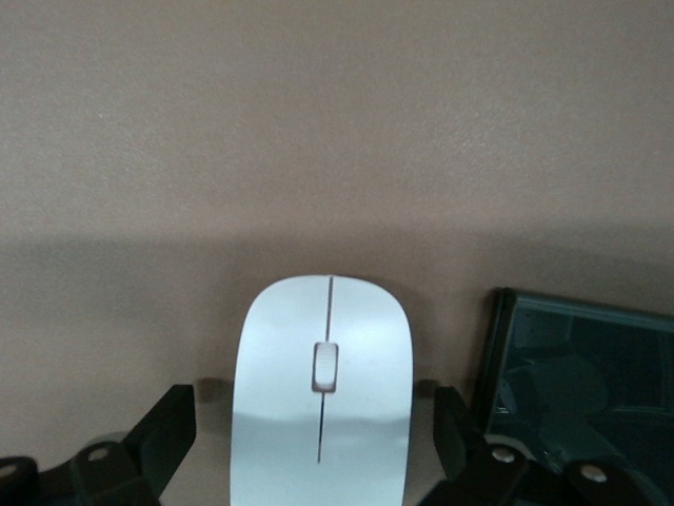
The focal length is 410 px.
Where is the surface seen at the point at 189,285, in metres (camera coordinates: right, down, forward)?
(-0.053, 0.010, 0.143)

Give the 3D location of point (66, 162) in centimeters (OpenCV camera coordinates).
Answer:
(-9.3, -3.2, 13.8)

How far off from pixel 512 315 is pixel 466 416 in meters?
0.036

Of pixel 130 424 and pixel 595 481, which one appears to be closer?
pixel 595 481

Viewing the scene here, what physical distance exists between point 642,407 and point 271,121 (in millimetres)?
157

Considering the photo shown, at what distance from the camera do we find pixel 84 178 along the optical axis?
139mm

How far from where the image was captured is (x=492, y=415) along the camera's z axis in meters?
0.134

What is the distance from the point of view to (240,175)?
0.139 metres

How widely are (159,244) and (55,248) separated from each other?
37 mm

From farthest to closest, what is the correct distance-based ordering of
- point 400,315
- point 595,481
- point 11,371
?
point 11,371 > point 400,315 > point 595,481

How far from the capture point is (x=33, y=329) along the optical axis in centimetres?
14.4

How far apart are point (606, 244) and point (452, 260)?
5.4cm

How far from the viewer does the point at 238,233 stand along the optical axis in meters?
0.141

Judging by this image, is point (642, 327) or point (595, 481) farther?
point (642, 327)

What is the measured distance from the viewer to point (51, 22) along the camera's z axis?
0.133m

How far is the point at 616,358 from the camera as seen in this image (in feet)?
0.436

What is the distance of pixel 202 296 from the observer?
0.470 ft
